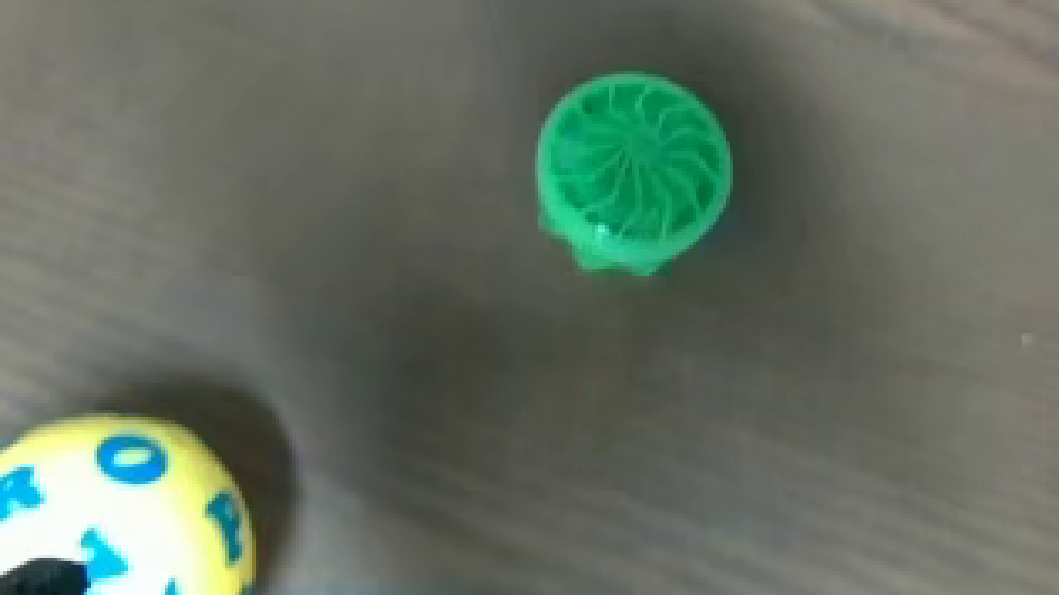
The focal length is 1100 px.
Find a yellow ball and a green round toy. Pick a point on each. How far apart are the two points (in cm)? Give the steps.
Yellow ball: at (109, 492), depth ≈ 21.2 cm
Green round toy: at (633, 166), depth ≈ 28.6 cm
Gap across the image ≈ 12.5 cm
Depth gap = 28.6 − 21.2 = 7.4 cm
Straight-line distance = √(gap across the image² + depth gap²) = √(12.5² + 7.4²) = 14.5 cm
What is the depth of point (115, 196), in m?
0.29
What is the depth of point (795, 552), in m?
0.29
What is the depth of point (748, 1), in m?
0.34
